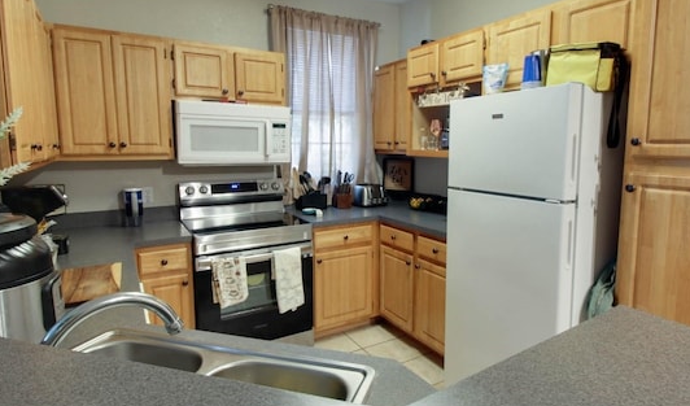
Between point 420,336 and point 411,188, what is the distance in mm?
1351

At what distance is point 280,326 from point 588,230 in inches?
76.4

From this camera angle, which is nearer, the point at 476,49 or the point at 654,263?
the point at 654,263

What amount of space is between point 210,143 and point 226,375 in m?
2.10

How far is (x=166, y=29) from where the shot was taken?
292 centimetres

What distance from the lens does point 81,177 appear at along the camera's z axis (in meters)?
2.79

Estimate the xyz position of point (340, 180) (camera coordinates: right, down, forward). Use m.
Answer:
(-0.03, -0.19, 3.53)

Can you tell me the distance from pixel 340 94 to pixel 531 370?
10.3 ft

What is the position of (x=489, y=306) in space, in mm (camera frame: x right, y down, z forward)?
(744, 531, 2076)

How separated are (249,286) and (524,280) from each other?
5.44 feet

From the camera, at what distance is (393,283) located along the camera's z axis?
3.02m

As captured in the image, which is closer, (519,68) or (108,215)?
(519,68)

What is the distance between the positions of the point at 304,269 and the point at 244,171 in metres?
0.97

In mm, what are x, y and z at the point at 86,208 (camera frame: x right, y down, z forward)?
(-1722, 31, 2817)

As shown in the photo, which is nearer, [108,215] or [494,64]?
[494,64]

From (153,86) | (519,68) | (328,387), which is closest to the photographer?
(328,387)

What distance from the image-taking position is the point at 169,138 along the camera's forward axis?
2.73m

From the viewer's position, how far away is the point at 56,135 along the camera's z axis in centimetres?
241

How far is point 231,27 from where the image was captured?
3.11 m

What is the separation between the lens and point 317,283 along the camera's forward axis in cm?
294

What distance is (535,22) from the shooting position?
210cm

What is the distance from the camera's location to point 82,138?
252 cm

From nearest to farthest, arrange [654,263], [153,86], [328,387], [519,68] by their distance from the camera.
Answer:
[328,387]
[654,263]
[519,68]
[153,86]
